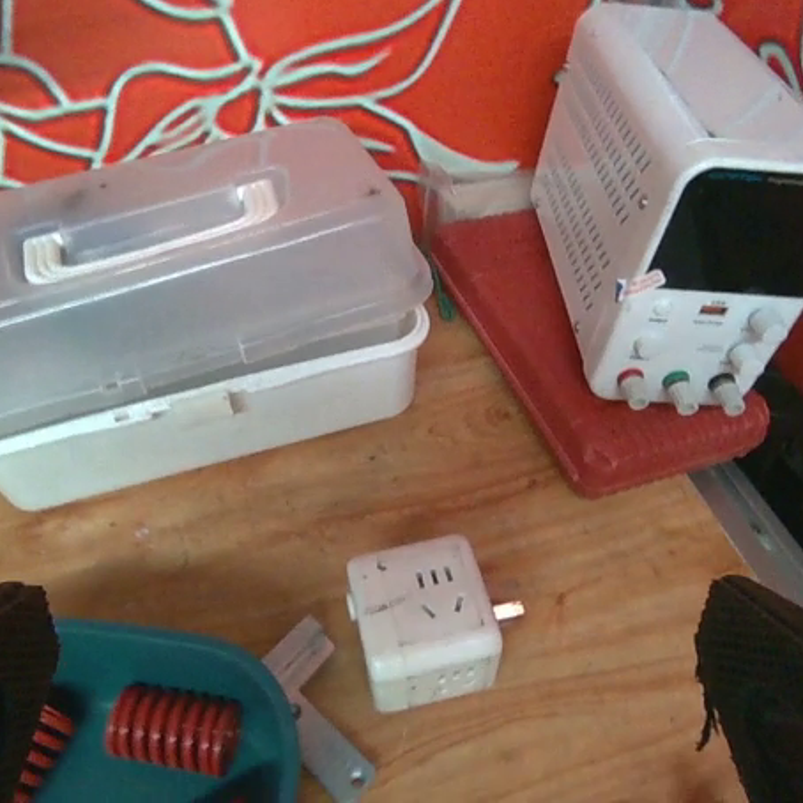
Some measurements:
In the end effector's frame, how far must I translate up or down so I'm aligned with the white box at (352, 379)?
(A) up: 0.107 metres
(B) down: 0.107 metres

B

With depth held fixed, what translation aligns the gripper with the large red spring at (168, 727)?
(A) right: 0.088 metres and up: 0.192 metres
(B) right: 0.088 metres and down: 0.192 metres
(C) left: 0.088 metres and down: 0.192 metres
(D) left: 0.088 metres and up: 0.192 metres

C

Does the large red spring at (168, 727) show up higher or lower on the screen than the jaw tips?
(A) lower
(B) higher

A

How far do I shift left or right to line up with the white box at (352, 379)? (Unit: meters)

left: 0.015 metres

